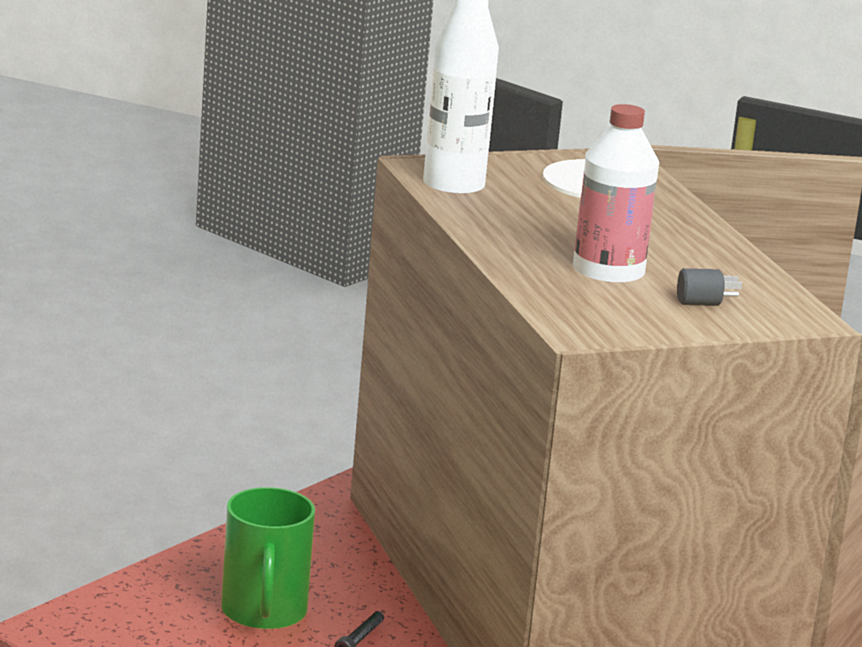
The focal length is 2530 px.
In this image, the depth of the mug near (268,558) is roughly 2.34 m.
The bottle near (617,200) has a depth from the camera of 2.23 m.
In camera coordinates, the plug near (705,286) has a depth of 2.20 m.
The distance separating the point at (388,312) and the plug near (705,286) is roughly 0.41 m.
The point at (816,583) sits 2.28 m from the camera.
